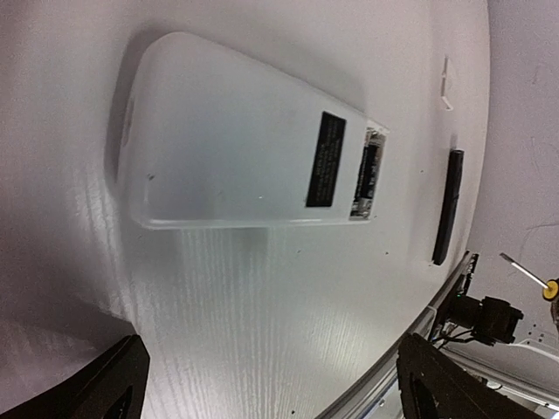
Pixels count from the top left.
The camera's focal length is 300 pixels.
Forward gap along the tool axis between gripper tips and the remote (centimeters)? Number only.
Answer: 2.4
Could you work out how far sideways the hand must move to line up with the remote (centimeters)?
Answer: left: 1.0
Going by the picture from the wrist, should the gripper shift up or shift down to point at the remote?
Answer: up
